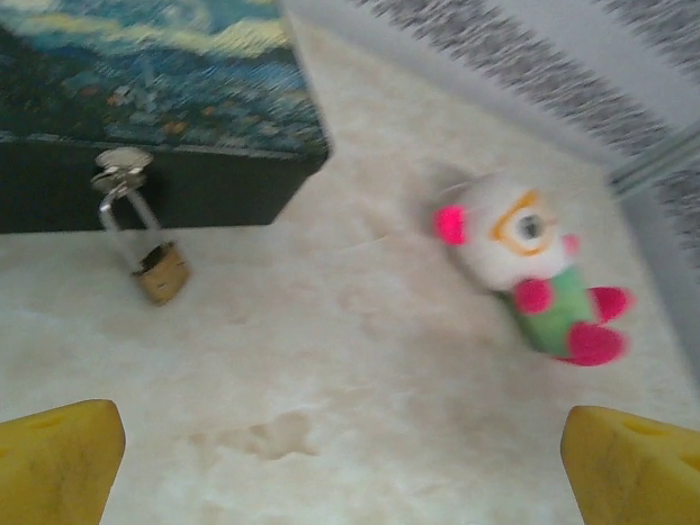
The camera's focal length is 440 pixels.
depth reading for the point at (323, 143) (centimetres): 27.6
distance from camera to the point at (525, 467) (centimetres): 36.3
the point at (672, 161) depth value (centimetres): 72.5
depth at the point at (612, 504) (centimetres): 7.7
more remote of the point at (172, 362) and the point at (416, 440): point at (416, 440)
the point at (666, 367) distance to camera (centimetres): 56.7
